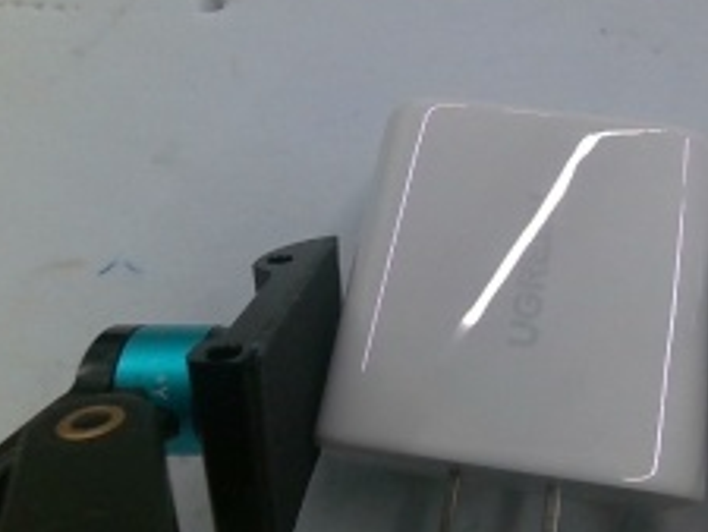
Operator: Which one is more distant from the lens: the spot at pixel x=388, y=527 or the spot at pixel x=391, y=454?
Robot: spot at pixel x=388, y=527
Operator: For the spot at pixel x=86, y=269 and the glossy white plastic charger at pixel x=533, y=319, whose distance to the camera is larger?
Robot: spot at pixel x=86, y=269
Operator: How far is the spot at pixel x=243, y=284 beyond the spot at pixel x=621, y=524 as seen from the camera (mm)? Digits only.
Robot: 27
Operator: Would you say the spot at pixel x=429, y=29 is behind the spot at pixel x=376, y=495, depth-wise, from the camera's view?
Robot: yes
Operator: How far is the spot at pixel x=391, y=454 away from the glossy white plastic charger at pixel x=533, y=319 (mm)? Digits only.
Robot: 22
